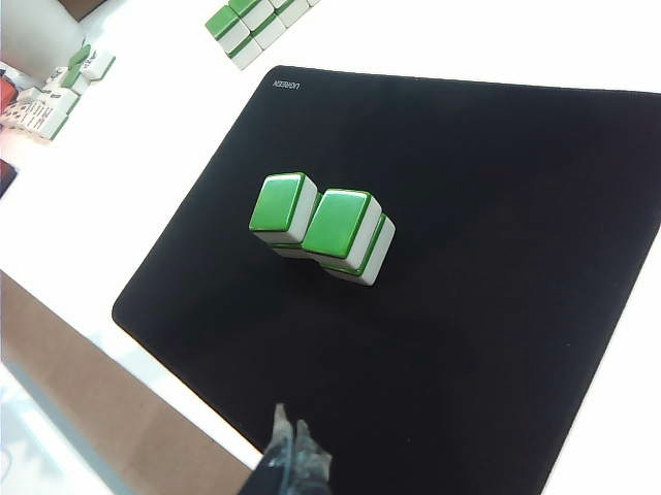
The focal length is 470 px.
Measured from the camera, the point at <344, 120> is 38 cm away.
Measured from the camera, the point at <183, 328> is 37 cm away.
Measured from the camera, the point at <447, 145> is 32 cm away.
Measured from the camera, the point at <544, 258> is 25 cm away.
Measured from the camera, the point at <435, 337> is 26 cm away.
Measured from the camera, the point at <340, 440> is 26 cm away.
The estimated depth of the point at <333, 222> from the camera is 28 cm.
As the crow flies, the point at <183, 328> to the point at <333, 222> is 17 cm.
